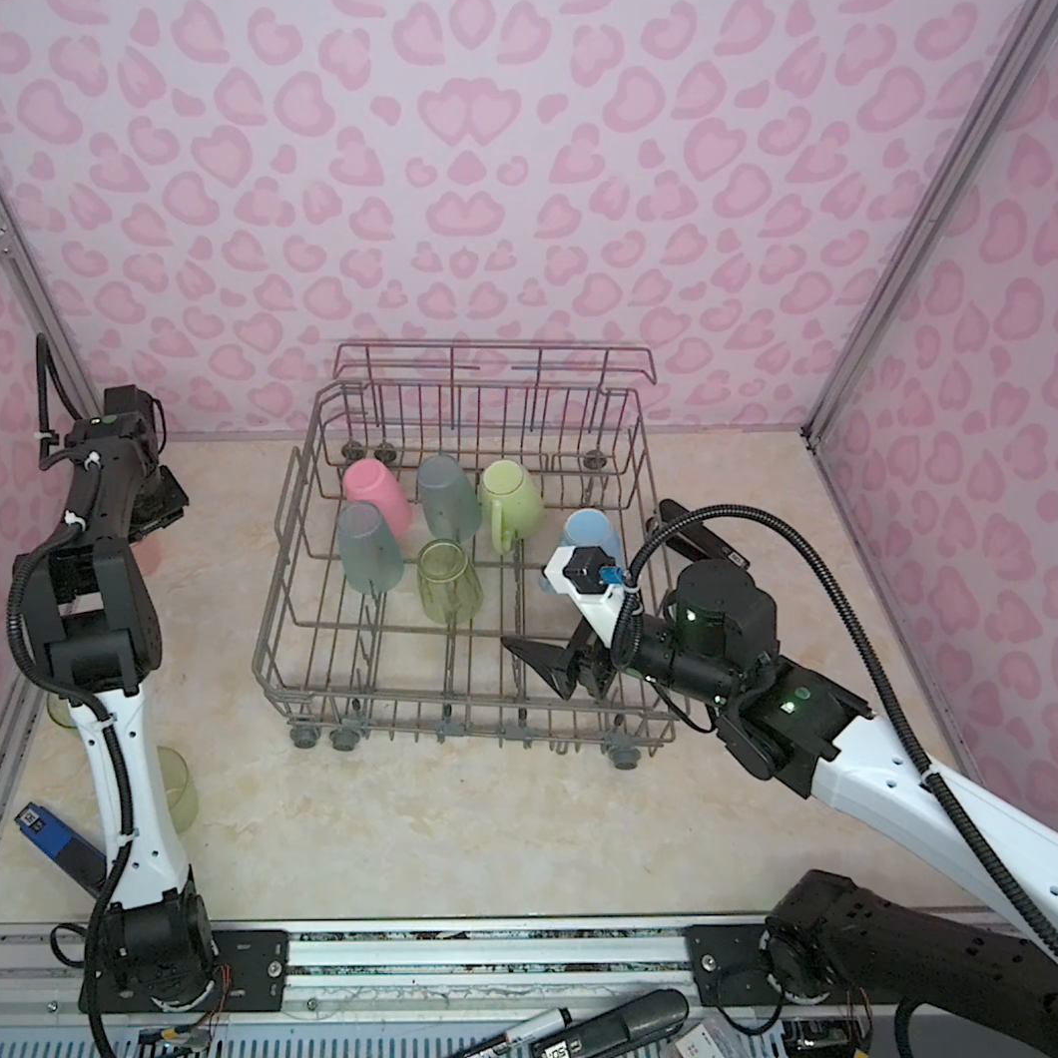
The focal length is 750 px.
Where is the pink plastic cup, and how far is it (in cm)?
(369, 480), 98.2 cm
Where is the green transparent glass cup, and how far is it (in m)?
(447, 582), 0.909 m
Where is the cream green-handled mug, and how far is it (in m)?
(512, 499), 0.970 m
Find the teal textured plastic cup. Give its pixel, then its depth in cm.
(451, 507), 101.1 cm
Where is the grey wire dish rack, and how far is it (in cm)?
(427, 502), 101.7 cm
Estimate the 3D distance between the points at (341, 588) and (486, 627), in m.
0.201
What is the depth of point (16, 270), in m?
0.990
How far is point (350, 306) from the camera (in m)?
1.083
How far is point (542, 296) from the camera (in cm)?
107.6
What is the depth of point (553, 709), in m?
0.885
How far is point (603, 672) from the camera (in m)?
0.656
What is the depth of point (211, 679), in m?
0.962
